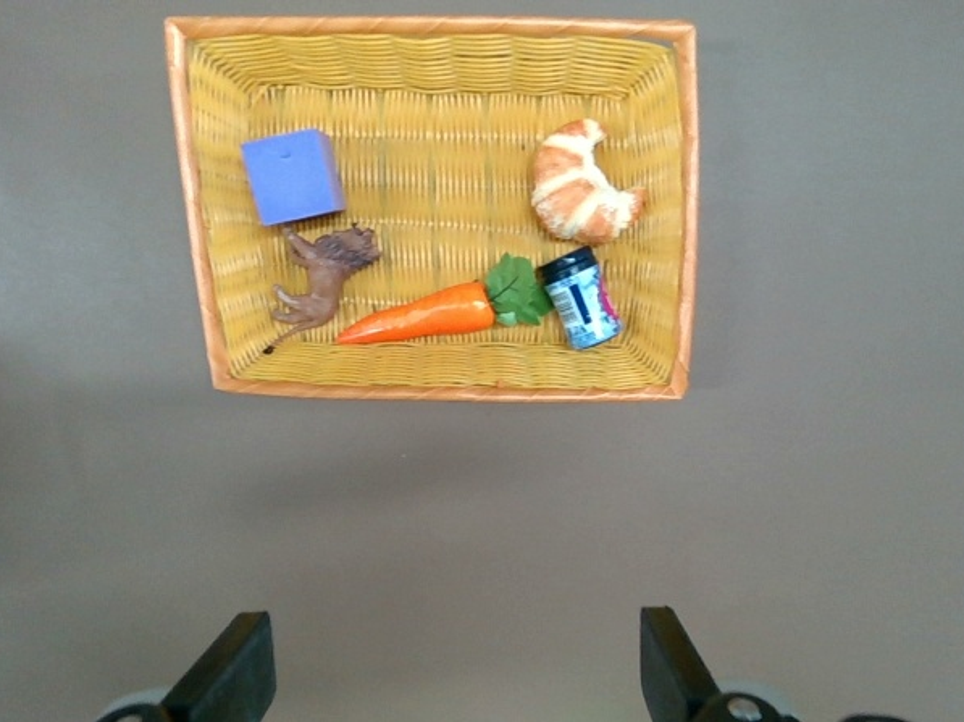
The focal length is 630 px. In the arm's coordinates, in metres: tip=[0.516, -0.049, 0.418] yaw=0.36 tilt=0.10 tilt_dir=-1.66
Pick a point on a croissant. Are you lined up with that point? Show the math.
Croissant: at (582, 209)
Spot straight below the gripper: (502, 370)
Error right in the picture ≈ 0.065 m
Error up in the picture ≈ 0.132 m
Picture right, in the arm's axes = (cos(yaw), sin(yaw)) = (cos(0.36), sin(0.36)) = (0.936, 0.352)
Picture up, in the arm's axes = (-sin(yaw), cos(yaw)) = (-0.352, 0.936)
Move = error right · picture right + error up · picture up = 0.065 · (0.936, 0.352) + 0.132 · (-0.352, 0.936) = (0.014, 0.146) m
Goal = tip + move = (0.516, -0.049) + (0.014, 0.146) = (0.530, 0.097) m
Distance to move = √(0.014² + 0.146²) = 0.147 m
Lined up (within 0.02 m)? 0.147 ≥ 0.02, so no
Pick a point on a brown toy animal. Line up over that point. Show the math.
Brown toy animal: at (338, 254)
Spot straight below the gripper: (502, 370)
Error right in the picture ≈ -0.138 m
Error up in the picture ≈ 0.098 m
Picture right, in the arm's axes = (cos(yaw), sin(yaw)) = (cos(0.36), sin(0.36)) = (0.936, 0.352)
Picture up, in the arm's axes = (-sin(yaw), cos(yaw)) = (-0.352, 0.936)
Move = error right · picture right + error up · picture up = -0.138 · (0.936, 0.352) + 0.098 · (-0.352, 0.936) = (-0.164, 0.043) m
Goal = tip + move = (0.516, -0.049) + (-0.164, 0.043) = (0.352, -0.006) m
Distance to move = √((-0.164)² + 0.043²) = 0.170 m
Already lined up (within 0.02 m)? 0.170 ≥ 0.02, so no
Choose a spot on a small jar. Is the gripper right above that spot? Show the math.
Small jar: at (574, 283)
Spot straight below the gripper: (502, 370)
Error right in the picture ≈ 0.058 m
Error up in the picture ≈ 0.073 m
Picture right, in the arm's axes = (cos(yaw), sin(yaw)) = (cos(0.36), sin(0.36)) = (0.936, 0.352)
Picture up, in the arm's axes = (-sin(yaw), cos(yaw)) = (-0.352, 0.936)
Move = error right · picture right + error up · picture up = 0.058 · (0.936, 0.352) + 0.073 · (-0.352, 0.936) = (0.029, 0.089) m
Goal = tip + move = (0.516, -0.049) + (0.029, 0.089) = (0.545, 0.040) m
Distance to move = √(0.029² + 0.089²) = 0.094 m
Lined up (within 0.02 m)? 0.094 ≥ 0.02, so no
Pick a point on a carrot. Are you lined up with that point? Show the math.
Carrot: at (459, 307)
Spot straight below the gripper: (502, 370)
Error right in the picture ≈ -0.037 m
Error up in the picture ≈ 0.052 m
Picture right, in the arm's axes = (cos(yaw), sin(yaw)) = (cos(0.36), sin(0.36)) = (0.936, 0.352)
Picture up, in the arm's axes = (-sin(yaw), cos(yaw)) = (-0.352, 0.936)
Move = error right · picture right + error up · picture up = -0.037 · (0.936, 0.352) + 0.052 · (-0.352, 0.936) = (-0.053, 0.036) m
Goal = tip + move = (0.516, -0.049) + (-0.053, 0.036) = (0.463, -0.013) m
Distance to move = √((-0.053)² + 0.036²) = 0.064 m
Lined up (within 0.02 m)? 0.064 ≥ 0.02, so no
